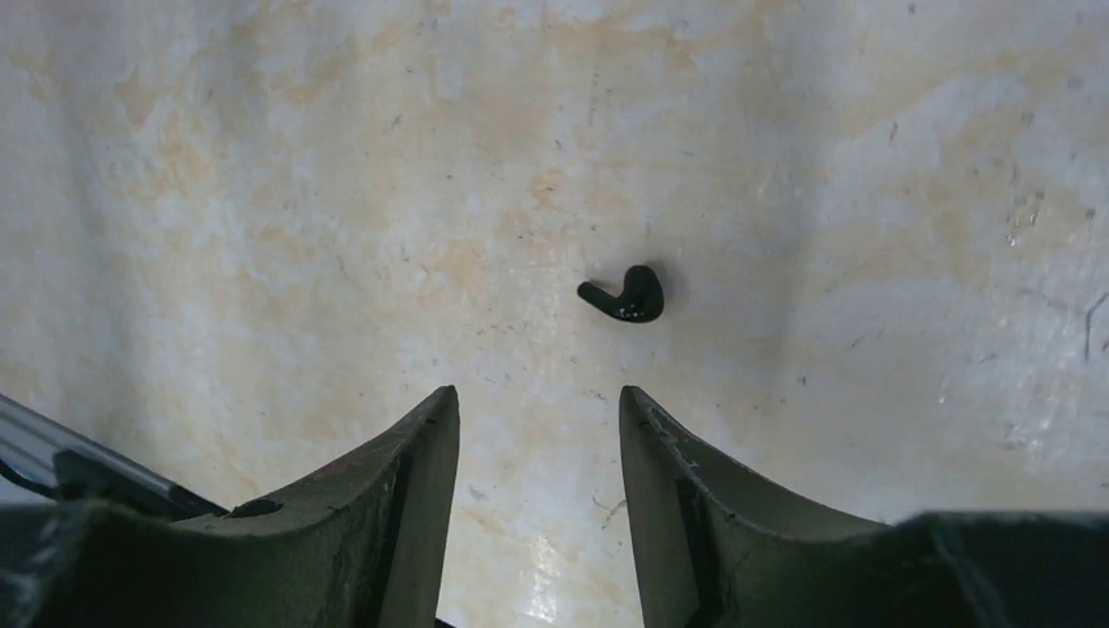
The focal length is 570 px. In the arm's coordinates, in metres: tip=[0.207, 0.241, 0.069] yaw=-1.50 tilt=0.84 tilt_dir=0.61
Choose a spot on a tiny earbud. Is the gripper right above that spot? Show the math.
Tiny earbud: at (637, 306)
Where the gripper would land: (622, 352)
Offset right in the image ≈ 0.007 m
Offset up in the image ≈ 0.018 m
Image right, in the arm's axes = (cos(yaw), sin(yaw)) = (cos(-1.50), sin(-1.50)) = (0.071, -0.997)
Image up, in the arm's axes = (-sin(yaw), cos(yaw)) = (0.997, 0.071)
Move = offset right × image right + offset up × image up = 0.007 × (0.071, -0.997) + 0.018 × (0.997, 0.071) = (0.018, -0.006) m
New position = tip + move = (0.207, 0.241) + (0.018, -0.006) = (0.225, 0.235) m
Length of the move = √(0.018² + (-0.006)²) = 0.019 m
Lined up (within 0.02 m)? 0.019 < 0.02, so yes
